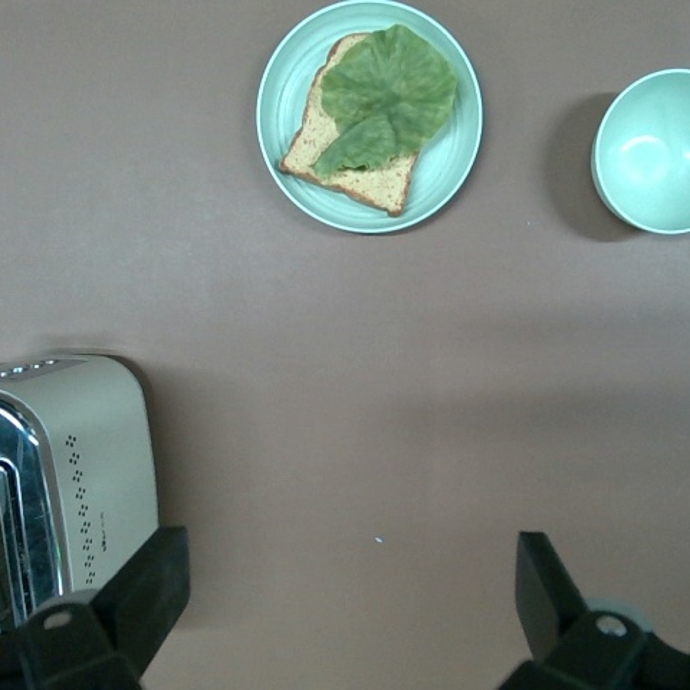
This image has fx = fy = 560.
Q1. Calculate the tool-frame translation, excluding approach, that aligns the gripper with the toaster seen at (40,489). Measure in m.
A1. left by 0.224 metres and down by 0.049 metres

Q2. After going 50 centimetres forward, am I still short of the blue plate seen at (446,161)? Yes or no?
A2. no

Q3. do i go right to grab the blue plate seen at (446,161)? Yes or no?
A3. yes

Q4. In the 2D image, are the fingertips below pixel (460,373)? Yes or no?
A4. yes

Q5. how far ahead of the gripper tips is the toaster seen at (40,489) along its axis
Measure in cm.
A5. roughly 20.3 centimetres

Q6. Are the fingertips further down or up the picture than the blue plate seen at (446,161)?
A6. down

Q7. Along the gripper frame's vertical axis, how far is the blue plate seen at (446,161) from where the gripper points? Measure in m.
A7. up by 0.204 metres

